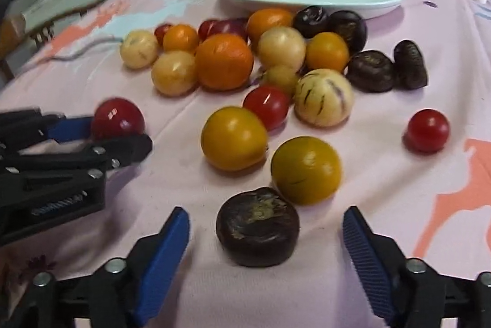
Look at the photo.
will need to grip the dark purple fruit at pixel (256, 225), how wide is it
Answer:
39 mm
